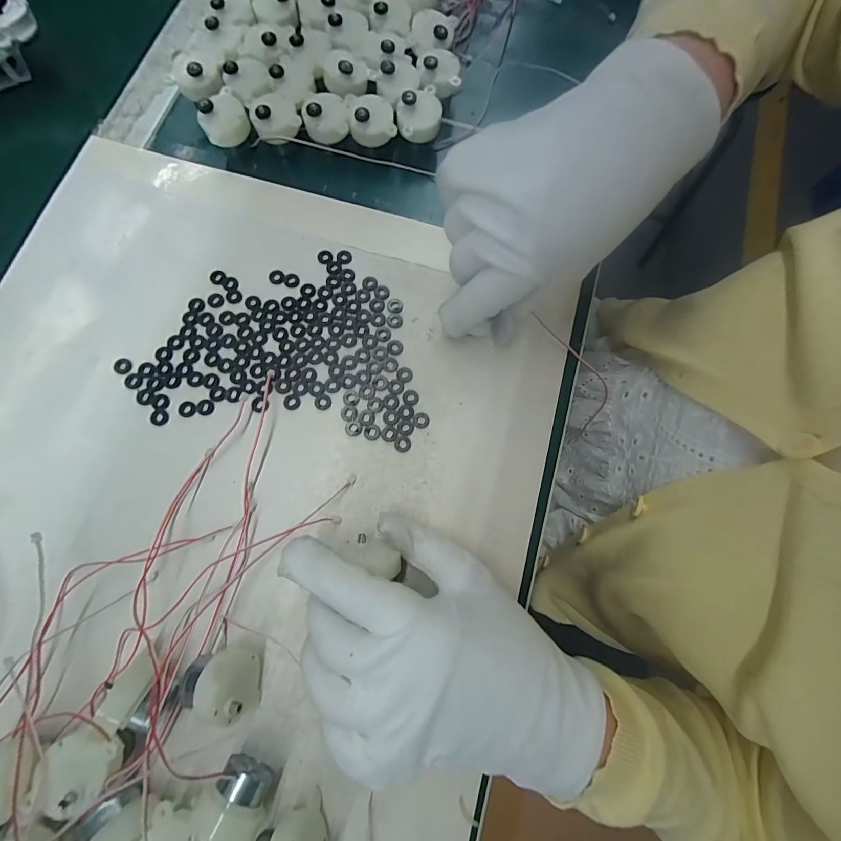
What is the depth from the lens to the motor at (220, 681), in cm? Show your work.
Edge pixels: (179, 686), (261, 686)
Actual size across the view ≈ 4.2 cm
Size in pixels = 261 − 179 = 82 px
Focal length ≈ 380 px
Depth = focal length × actual size ÷ size in pixels = 380 × 4.2 ÷ 82 = 19.5 cm
